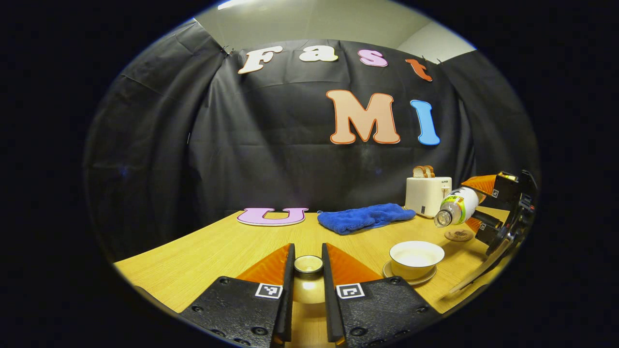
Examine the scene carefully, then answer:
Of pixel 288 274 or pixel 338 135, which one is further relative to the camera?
pixel 338 135

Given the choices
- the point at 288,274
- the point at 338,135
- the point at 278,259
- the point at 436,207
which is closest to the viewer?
the point at 288,274

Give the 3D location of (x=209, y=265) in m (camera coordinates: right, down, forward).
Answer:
(-0.176, 0.177, 0.184)

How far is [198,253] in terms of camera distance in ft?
0.697

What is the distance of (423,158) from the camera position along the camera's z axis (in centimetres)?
71.1

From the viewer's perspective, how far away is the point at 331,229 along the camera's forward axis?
0.442 m

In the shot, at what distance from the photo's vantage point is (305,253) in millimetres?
290

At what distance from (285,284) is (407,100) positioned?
3.466 ft

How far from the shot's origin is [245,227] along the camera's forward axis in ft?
1.473

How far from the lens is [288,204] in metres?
0.755

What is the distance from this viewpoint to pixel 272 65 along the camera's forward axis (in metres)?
0.737

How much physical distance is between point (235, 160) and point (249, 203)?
0.855 feet

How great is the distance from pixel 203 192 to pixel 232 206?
181 mm

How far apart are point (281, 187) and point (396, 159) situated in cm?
62.2

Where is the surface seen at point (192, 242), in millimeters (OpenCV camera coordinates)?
(-282, 180, 257)

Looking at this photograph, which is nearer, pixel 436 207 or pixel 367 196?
pixel 436 207

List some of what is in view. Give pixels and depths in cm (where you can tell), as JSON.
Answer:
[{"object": "white teacup", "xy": [416, 256]}, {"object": "blue towel", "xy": [365, 217], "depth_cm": 42.8}, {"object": "white toaster", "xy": [427, 195], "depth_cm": 46.0}, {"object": "teacup lid", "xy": [308, 265], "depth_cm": 10.6}, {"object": "round coaster", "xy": [459, 235]}, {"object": "water bottle", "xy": [457, 205]}]

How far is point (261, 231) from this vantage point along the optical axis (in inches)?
16.79
